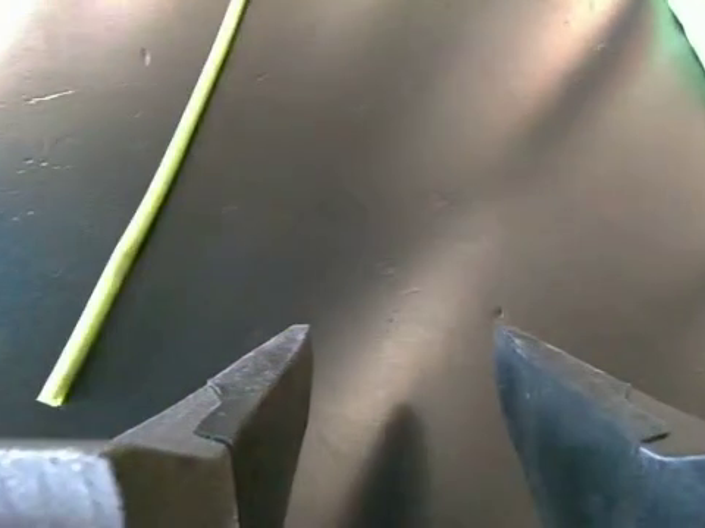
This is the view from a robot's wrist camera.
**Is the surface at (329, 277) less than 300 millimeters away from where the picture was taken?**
Yes

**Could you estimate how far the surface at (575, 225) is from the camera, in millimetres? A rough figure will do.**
177 millimeters

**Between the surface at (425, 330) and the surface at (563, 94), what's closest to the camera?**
The surface at (425, 330)

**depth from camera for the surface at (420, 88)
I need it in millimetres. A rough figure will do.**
190 millimeters

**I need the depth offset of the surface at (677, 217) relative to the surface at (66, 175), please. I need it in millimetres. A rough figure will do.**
58 millimeters

